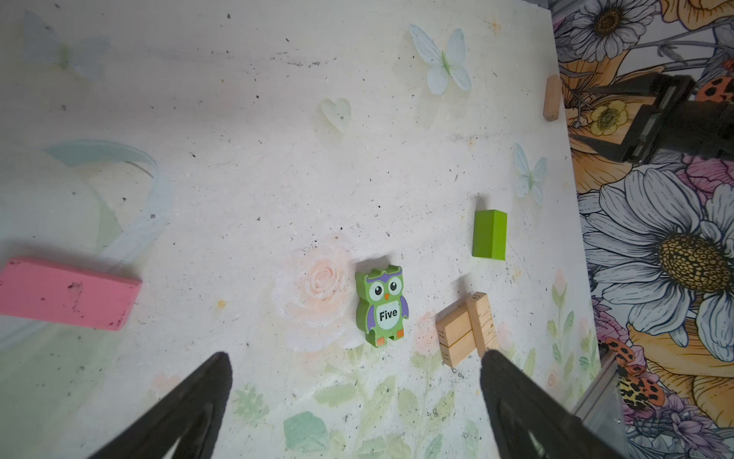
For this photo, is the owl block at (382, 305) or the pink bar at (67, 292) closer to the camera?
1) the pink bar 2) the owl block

1) the pink bar

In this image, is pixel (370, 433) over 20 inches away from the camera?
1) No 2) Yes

1) No

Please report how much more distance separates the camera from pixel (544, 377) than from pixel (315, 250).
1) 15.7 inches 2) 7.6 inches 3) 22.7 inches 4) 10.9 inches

2) 7.6 inches

